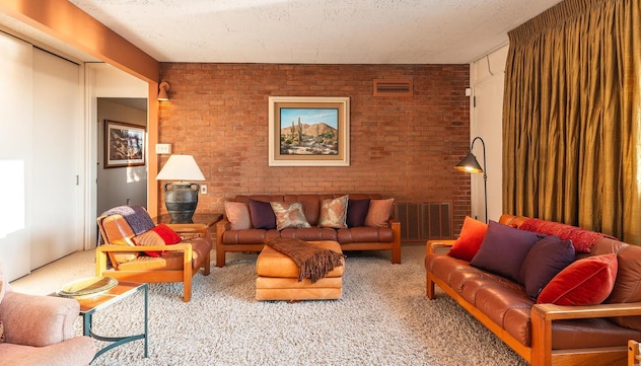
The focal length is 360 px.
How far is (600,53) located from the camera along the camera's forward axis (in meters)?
2.81

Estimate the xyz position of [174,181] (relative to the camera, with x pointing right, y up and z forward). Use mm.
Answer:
(-2093, 16, 5113)

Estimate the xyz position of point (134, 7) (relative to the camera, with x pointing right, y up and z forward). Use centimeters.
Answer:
(-177, 167, 338)

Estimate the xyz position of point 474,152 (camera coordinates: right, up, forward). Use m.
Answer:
(2.31, 0.46, 5.36)

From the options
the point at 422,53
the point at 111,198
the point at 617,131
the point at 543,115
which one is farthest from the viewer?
the point at 111,198

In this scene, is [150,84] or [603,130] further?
[150,84]

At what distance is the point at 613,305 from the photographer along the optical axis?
192 centimetres

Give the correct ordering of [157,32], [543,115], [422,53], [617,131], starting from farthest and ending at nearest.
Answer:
[422,53] > [157,32] > [543,115] > [617,131]

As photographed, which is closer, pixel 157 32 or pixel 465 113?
pixel 157 32

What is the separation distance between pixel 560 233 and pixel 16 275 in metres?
5.29

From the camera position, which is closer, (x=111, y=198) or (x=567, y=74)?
(x=567, y=74)

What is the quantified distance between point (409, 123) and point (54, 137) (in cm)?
484

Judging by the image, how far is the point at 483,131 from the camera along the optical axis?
5082mm

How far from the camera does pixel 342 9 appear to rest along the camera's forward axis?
3.43 meters

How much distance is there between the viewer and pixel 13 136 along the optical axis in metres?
3.82

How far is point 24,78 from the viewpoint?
3.96 metres

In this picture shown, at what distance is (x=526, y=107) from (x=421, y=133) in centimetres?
187

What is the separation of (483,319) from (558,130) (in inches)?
76.9

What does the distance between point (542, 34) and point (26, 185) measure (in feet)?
18.8

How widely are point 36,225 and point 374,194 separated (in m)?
4.33

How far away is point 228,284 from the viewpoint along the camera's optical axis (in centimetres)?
376

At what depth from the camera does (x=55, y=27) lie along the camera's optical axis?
9.88 ft

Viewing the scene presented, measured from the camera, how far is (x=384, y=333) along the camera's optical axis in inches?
105
